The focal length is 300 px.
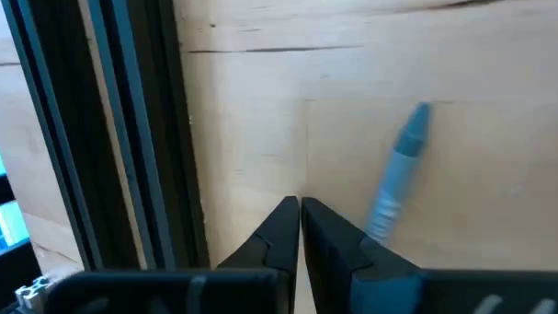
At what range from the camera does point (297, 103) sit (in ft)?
0.324

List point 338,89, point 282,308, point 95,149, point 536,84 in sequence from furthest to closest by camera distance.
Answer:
point 95,149 > point 338,89 > point 536,84 > point 282,308

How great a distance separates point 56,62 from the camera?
13.2cm

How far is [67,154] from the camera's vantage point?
14.2 cm

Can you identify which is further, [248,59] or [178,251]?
[178,251]

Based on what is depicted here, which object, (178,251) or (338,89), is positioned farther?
(178,251)

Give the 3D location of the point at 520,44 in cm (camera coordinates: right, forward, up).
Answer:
(5.6, 6.9, 2.6)

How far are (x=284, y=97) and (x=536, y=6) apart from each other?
66 millimetres

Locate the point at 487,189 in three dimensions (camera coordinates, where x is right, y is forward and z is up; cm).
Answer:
(5.7, 8.1, -0.9)

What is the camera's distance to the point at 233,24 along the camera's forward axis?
10.0 centimetres

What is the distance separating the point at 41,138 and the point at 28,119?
0.014 m

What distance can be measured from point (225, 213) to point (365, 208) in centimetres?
6.0

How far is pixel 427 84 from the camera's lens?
80 mm

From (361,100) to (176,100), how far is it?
69 mm

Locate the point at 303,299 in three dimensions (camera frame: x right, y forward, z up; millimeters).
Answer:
(10, 123, -59)

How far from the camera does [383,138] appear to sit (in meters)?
0.090

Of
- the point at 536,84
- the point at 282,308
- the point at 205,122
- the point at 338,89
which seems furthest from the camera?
the point at 205,122

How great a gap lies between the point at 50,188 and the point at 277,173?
0.565 feet

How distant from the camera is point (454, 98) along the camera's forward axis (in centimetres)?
7.9

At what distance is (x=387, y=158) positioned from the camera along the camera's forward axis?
91 millimetres

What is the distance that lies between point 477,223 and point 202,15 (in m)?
0.110

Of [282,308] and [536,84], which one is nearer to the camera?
[282,308]

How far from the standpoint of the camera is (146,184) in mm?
125
